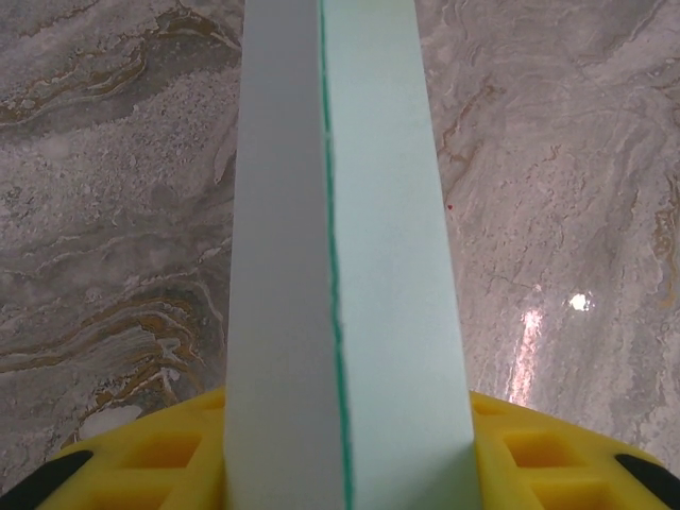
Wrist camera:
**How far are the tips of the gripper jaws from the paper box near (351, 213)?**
4.7 cm

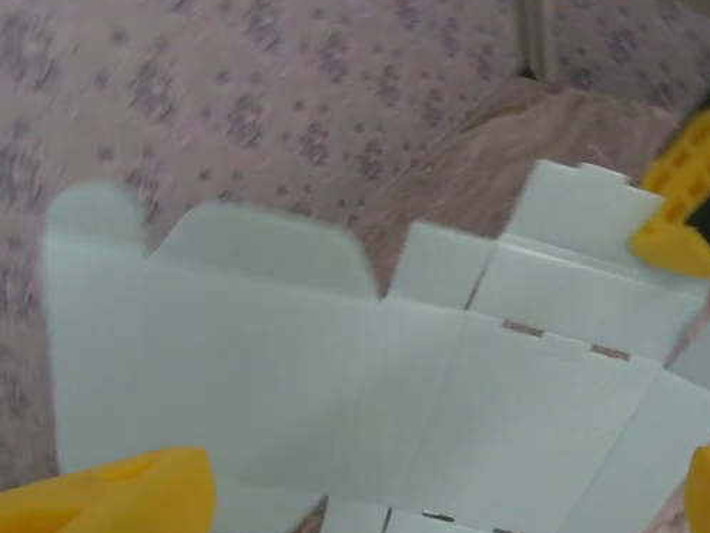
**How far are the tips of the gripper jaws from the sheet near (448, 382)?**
18.0 cm

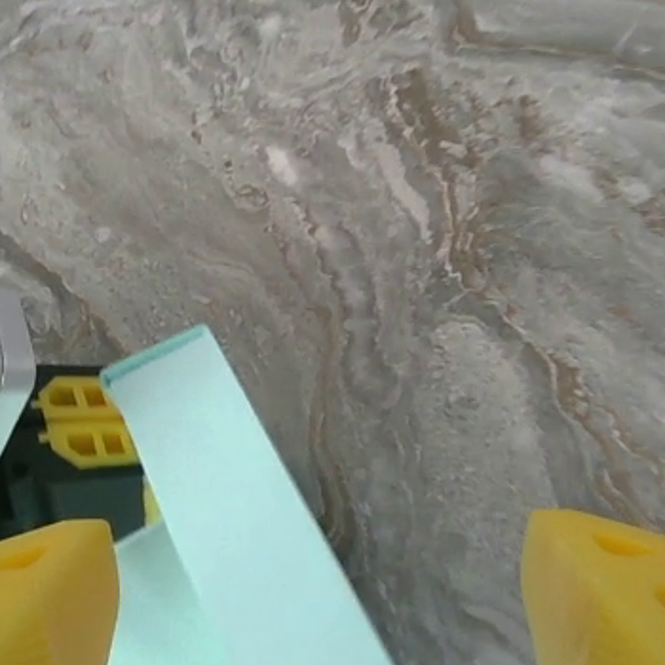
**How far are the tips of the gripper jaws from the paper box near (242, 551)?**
12.7 cm

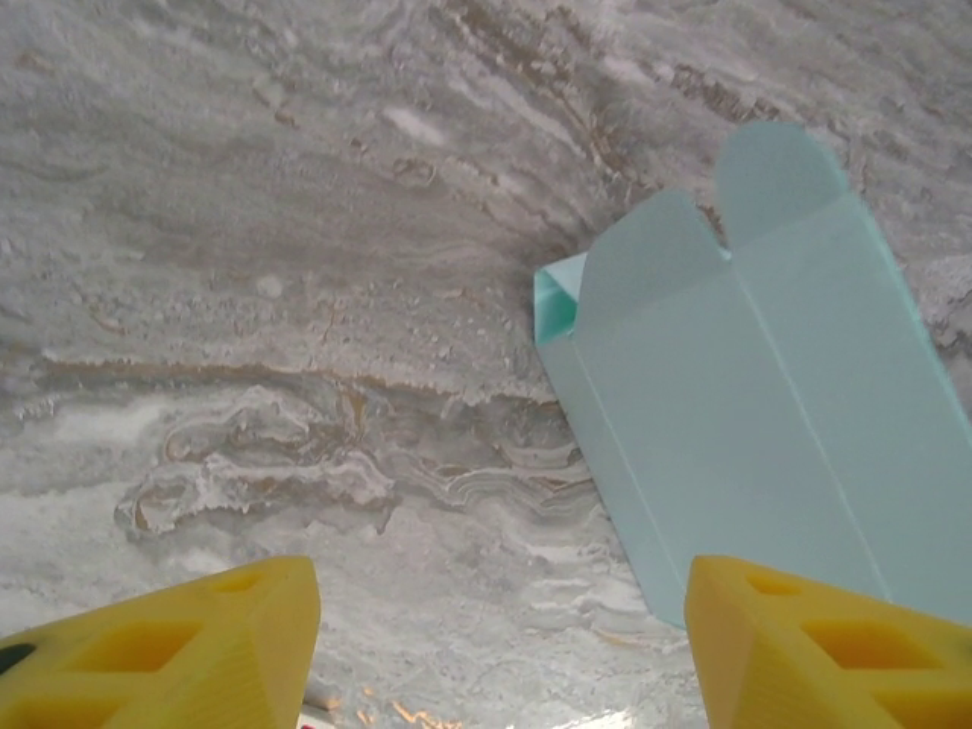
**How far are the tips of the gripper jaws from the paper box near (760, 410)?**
13.2 cm

